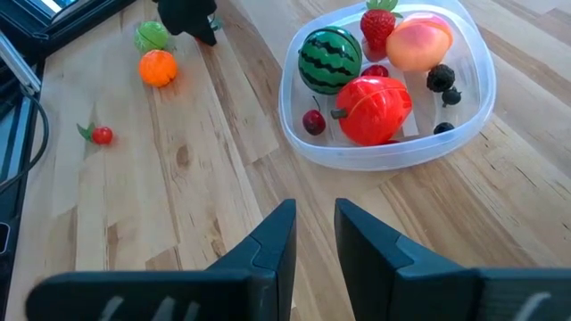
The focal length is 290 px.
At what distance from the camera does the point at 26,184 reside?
1.420ft

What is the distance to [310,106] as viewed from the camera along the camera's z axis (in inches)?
12.31

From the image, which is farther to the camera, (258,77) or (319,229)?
(258,77)

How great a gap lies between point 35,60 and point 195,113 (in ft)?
1.732

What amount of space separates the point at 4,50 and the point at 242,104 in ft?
1.773

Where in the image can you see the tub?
(424, 111)

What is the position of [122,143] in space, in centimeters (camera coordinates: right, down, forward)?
(-23.3, -2.7, 40.0)

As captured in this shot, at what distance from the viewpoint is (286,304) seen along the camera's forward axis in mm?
75

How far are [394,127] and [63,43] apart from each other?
75.2 cm

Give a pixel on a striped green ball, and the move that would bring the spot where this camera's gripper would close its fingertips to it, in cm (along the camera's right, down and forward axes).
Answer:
(329,59), offset (2.7, -11.6, 16.3)

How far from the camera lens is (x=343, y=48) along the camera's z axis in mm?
273

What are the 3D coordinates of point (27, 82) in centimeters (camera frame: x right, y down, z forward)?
(-52.3, -15.9, 56.9)

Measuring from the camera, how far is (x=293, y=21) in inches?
15.94

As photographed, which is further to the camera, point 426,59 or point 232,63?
point 232,63

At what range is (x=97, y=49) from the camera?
571 mm

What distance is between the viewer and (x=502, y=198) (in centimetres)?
22.0

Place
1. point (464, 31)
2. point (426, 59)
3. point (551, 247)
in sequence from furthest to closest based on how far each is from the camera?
point (464, 31), point (426, 59), point (551, 247)

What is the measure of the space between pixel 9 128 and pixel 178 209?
45.8 cm

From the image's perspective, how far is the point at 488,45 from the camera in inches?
11.18

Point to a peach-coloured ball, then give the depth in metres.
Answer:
(415,43), 0.256 metres
